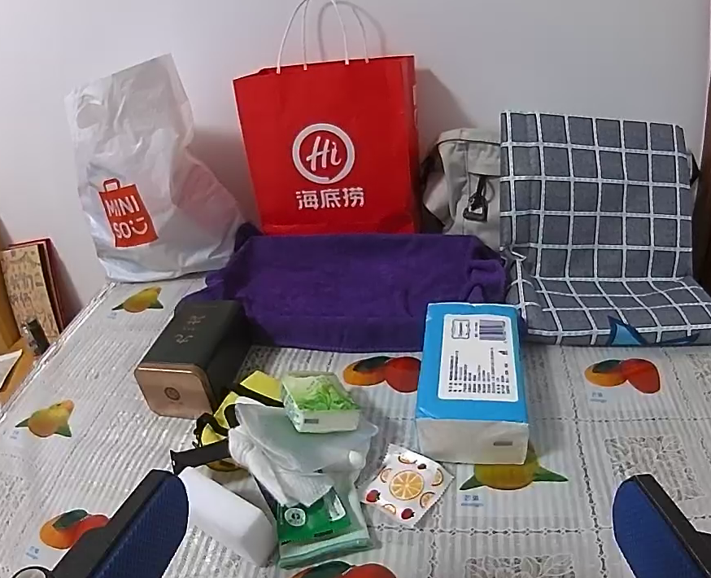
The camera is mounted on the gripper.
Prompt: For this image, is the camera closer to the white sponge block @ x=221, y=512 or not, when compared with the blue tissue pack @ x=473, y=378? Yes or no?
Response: Yes.

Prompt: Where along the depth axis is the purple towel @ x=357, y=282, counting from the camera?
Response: The camera is 25.9 inches from the purple towel @ x=357, y=282.

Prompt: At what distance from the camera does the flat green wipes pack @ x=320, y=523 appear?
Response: Around 13.4 inches.

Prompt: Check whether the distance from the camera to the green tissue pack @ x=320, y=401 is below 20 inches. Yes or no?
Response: Yes.

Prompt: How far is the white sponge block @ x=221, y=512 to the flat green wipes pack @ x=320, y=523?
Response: It's about 2.9 inches.

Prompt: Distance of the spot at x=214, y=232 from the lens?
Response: Around 27.9 inches.

